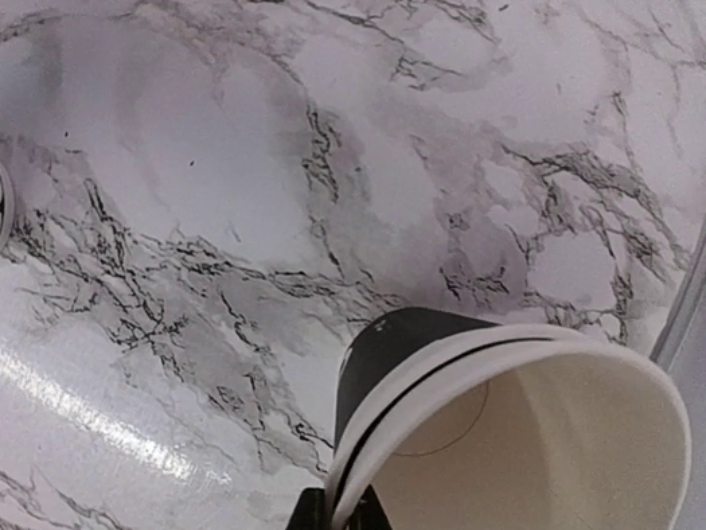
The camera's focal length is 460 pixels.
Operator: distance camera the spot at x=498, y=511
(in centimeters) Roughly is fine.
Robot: I'd say 13 cm.
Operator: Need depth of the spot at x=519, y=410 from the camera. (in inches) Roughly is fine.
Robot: Roughly 6 in.
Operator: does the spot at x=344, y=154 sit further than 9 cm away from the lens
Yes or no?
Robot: Yes.
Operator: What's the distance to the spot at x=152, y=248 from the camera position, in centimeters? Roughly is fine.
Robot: Roughly 19 cm from the viewpoint.
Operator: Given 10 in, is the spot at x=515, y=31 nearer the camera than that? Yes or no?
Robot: Yes.
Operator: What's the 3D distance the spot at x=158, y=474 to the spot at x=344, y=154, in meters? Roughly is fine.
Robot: Best guess: 0.17 m.
